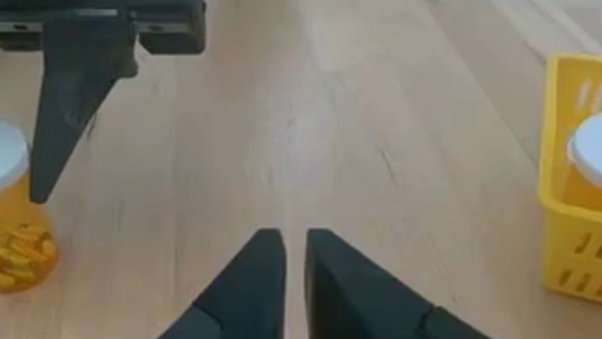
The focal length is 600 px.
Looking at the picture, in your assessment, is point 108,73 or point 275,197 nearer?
point 108,73

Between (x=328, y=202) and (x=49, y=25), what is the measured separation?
0.154m

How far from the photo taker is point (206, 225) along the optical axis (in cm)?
29.1

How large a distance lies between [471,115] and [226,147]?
14.3 centimetres

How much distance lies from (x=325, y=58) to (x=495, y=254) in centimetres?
18.7

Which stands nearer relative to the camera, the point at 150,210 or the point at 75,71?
the point at 75,71

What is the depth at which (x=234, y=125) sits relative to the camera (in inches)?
13.91

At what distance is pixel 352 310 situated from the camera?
0.261ft

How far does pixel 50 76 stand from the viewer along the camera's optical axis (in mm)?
240

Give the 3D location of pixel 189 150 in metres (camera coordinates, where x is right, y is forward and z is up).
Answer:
(-0.063, 0.335, 0.011)

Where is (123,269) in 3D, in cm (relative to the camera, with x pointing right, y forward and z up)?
(-8.1, 26.8, -4.6)

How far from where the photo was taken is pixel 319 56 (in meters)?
0.413

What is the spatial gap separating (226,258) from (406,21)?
0.253m

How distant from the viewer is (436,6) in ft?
1.527

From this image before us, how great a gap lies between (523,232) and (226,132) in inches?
6.46

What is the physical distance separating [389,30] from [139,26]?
229mm

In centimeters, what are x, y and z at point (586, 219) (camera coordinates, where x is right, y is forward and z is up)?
(9.9, 22.2, -1.7)

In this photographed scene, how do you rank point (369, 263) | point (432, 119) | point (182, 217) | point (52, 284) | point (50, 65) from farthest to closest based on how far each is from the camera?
point (432, 119) → point (182, 217) → point (52, 284) → point (50, 65) → point (369, 263)

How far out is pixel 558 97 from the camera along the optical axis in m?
0.299

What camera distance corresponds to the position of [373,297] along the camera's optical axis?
7.9 cm

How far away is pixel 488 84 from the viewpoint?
38.6 cm

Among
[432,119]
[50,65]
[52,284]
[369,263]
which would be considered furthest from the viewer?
[432,119]

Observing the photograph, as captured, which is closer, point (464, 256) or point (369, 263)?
point (369, 263)
